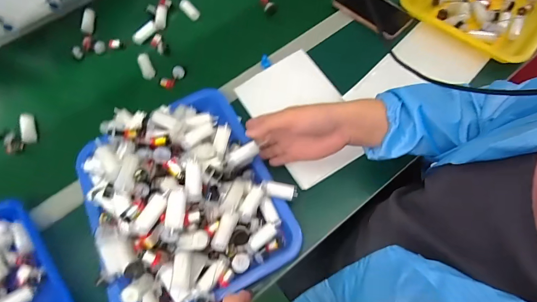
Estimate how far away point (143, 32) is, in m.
0.649
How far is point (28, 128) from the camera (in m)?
0.572
